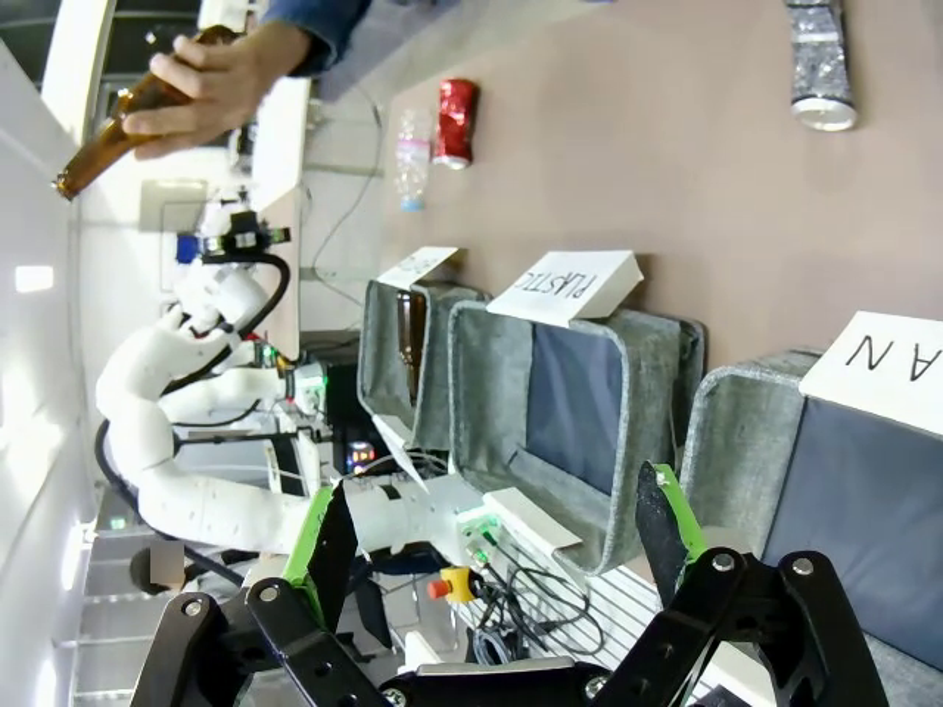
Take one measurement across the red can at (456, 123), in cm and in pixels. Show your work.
Actual span: about 5.1 cm
Edge pixels: (438, 121), (474, 125)
Span in pixels = sqrt((474 - 438)^2 + (125 - 121)^2) = 36 px
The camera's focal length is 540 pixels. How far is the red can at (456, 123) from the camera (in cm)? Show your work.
Depth = focal length * actual span / span in pixels = 540 * 5.1 / 36 = 76.5 cm
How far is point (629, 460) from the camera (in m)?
0.40
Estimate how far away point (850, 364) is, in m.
0.26
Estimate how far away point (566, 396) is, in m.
0.59
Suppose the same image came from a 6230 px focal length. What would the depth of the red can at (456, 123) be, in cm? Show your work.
Depth = focal length * actual span / span in pixels = 6230 * 5.1 / 36 = 882.6 cm
